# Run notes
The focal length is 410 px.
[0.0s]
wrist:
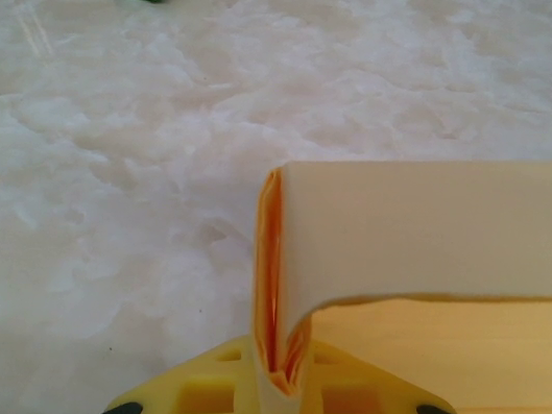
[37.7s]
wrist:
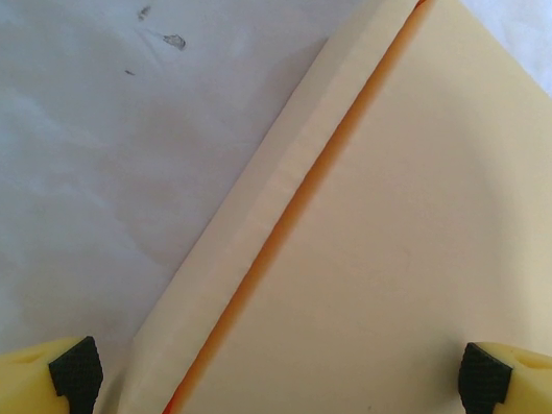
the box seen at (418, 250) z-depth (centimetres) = 8.7
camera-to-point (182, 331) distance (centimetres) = 7.9
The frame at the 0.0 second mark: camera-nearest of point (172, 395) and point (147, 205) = point (172, 395)
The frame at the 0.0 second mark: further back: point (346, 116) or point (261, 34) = point (261, 34)
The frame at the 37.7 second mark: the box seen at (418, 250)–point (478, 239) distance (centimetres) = 1.6
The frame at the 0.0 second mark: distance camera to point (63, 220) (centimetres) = 19.4
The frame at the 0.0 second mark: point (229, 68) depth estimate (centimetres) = 26.6
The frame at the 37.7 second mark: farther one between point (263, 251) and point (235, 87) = point (235, 87)
